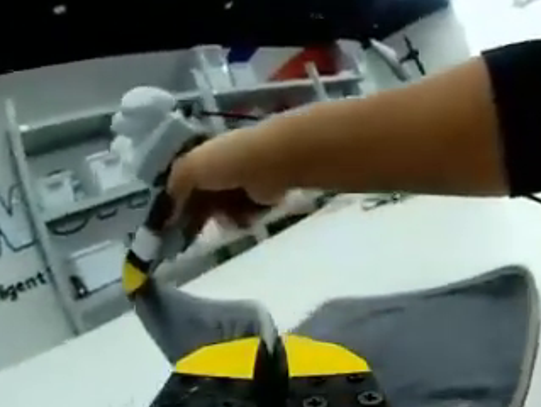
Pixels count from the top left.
Find the distance between the surface at (397, 38) and the camera. A rough figure will do. Spell it out.
Answer:
Seventeen feet
From the camera's point of view, is the surface at (182, 68) or the surface at (356, 16) farther away?
Answer:
The surface at (356, 16)
How far into the scene is the surface at (533, 238), counting from the camera? A rough figure will do. Spell it out.
Answer:
One foot
Has the surface at (538, 297) got more than 0.35 feet of space between it and the camera?
Answer:
Yep
Please give distance of the surface at (356, 16) from the surface at (397, 38). A rough figure will do. Spell it out.
Answer:
Four feet
What's the depth to the surface at (97, 92)? A rough figure will do. Spell it out.
Answer:
Nine feet
